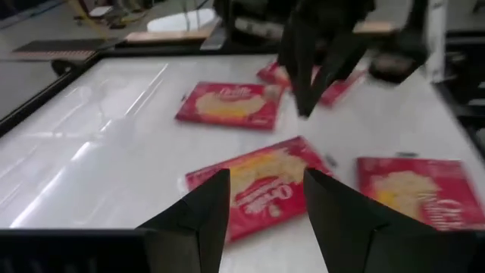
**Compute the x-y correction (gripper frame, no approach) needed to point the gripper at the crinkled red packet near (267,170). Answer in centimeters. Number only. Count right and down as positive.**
(1.5, 7.6)

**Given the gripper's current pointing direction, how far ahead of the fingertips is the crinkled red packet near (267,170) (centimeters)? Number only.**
15.9

